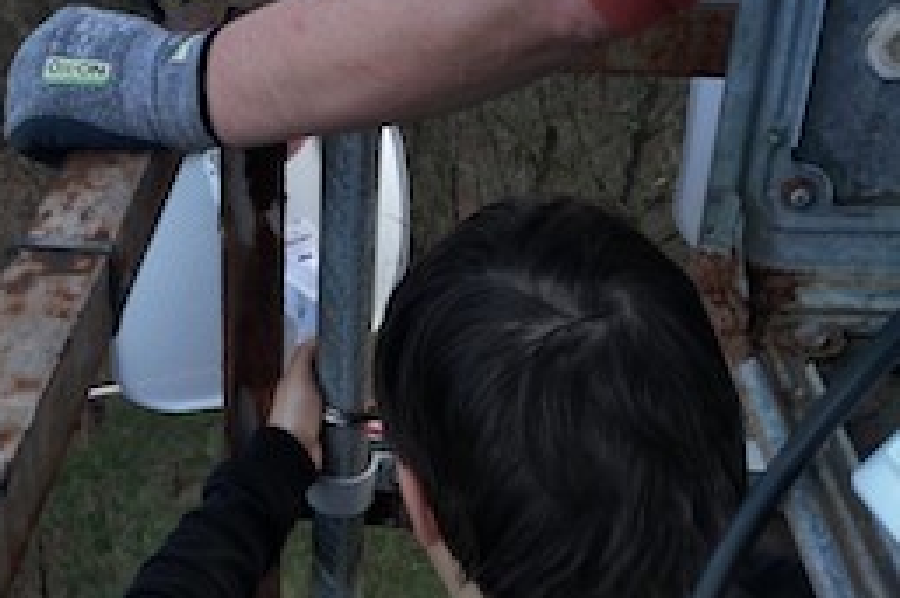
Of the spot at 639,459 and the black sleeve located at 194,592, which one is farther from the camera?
The black sleeve located at 194,592
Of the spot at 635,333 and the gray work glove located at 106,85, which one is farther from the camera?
The gray work glove located at 106,85
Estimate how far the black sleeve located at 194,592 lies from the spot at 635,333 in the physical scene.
0.41 metres
